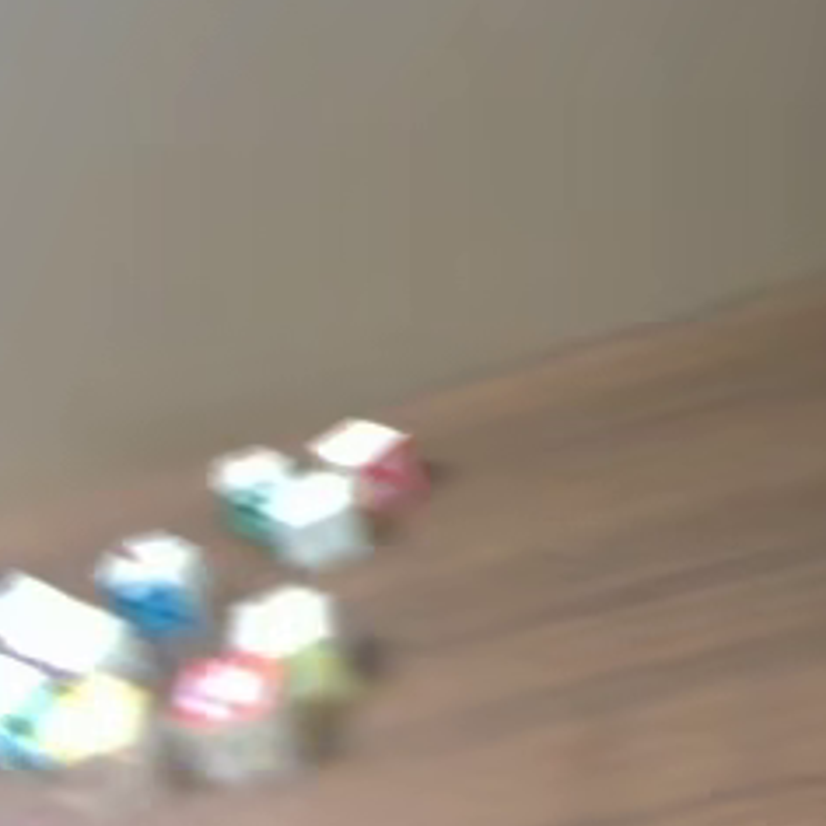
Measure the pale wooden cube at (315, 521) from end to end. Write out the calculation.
Actual size ≈ 4.1 cm
Edge pixels: (271, 532), (360, 510)
Apparent size = √((360 - 271)² + (532 - 510)²) = 92 px
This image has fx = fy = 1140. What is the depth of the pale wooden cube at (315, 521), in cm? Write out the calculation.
Distance from the camera = focal length × actual size / apparent size = 1140 × 4.1 / 92 = 50.8 cm
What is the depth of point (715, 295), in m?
0.644
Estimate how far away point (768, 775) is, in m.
0.337
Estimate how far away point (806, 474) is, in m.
0.473
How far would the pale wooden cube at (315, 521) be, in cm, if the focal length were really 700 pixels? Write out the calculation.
Distance from the camera = focal length × actual size / apparent size = 700 × 4.1 / 92 = 31.2 cm
